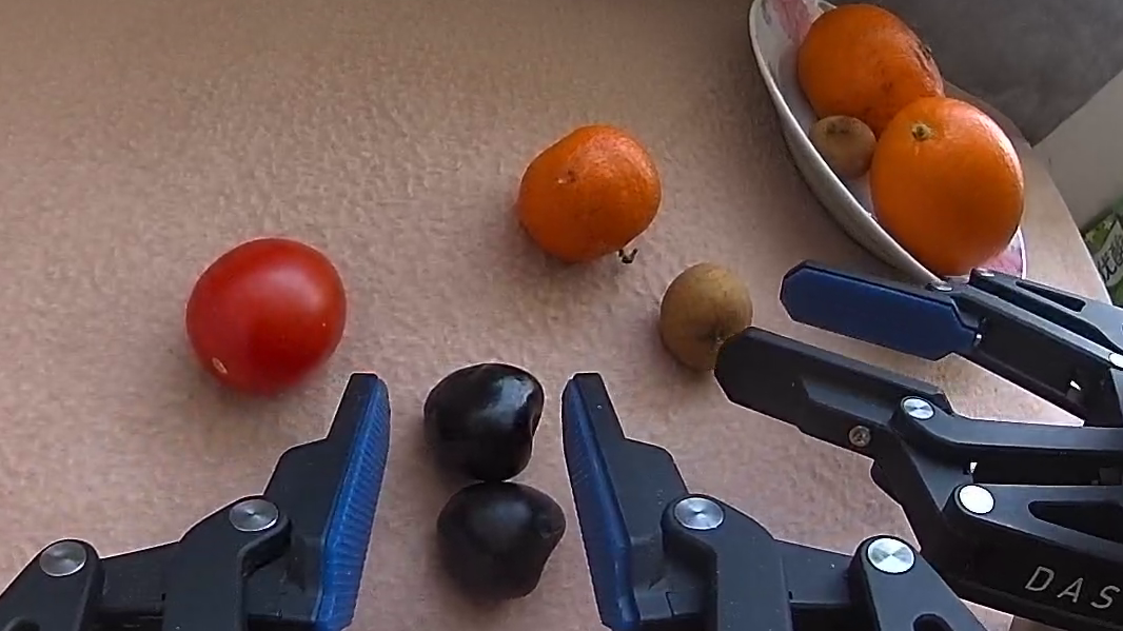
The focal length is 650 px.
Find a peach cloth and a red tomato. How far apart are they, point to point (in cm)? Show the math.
Peach cloth: pixel (0, 83), depth ≈ 14.1 cm
Red tomato: pixel (263, 316), depth ≈ 11.5 cm
Offset in the image plane ≈ 10.8 cm
Depth offset = 14.1 - 11.5 = 2.6 cm
Total distance = √(offset in the image plane² + depth offset²) = √(10.8² + 2.6²) = 11.1 cm
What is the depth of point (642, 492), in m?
0.082
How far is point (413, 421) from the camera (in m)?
0.134
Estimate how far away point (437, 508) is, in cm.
12.4
